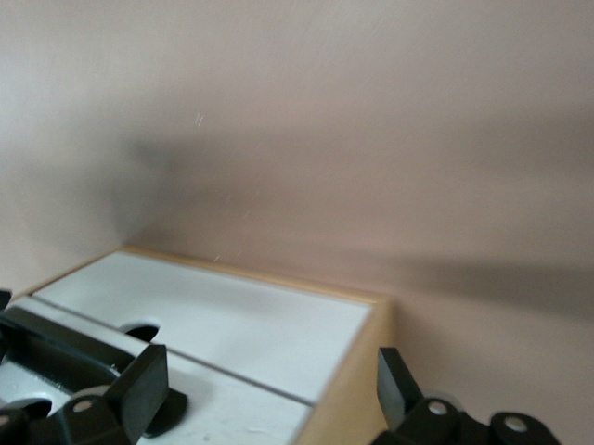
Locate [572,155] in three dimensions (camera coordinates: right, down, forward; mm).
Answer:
(150, -38, 196)

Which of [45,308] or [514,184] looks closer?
[514,184]

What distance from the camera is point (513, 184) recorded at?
0.705 ft

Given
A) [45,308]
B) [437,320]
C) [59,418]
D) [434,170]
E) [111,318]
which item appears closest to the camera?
[59,418]

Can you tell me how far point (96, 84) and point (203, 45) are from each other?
0.148 m

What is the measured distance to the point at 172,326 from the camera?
0.902 feet

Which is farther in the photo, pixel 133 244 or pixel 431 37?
pixel 133 244

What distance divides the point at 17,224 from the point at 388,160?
0.613 meters

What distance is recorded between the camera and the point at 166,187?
36.5 centimetres

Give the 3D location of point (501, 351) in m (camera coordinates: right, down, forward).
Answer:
(0.148, 0.094, 0.260)

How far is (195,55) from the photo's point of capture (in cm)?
28.8

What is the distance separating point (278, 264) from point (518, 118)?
21.5cm

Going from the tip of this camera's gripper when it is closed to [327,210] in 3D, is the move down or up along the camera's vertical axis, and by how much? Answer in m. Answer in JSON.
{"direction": "up", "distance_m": 0.070}

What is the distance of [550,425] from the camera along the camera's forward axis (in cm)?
26.4

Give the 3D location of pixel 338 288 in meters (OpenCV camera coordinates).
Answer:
(0.032, 0.053, 0.296)

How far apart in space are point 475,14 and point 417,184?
0.101 meters

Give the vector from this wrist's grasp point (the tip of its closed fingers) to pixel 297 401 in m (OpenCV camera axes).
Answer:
(0.010, 0.037, 0.029)

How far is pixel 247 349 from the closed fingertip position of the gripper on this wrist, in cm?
8.1

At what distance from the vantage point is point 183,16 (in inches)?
10.98

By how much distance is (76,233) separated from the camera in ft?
1.611

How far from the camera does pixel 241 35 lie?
262 millimetres

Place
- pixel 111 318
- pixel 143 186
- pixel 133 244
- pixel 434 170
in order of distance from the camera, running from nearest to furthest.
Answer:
pixel 434 170, pixel 111 318, pixel 143 186, pixel 133 244

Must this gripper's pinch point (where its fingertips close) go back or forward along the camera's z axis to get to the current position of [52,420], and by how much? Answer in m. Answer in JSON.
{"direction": "back", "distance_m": 0.062}

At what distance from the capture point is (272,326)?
0.846 feet

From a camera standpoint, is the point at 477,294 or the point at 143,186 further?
the point at 143,186

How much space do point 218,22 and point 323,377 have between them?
0.258 meters

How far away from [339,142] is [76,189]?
363mm
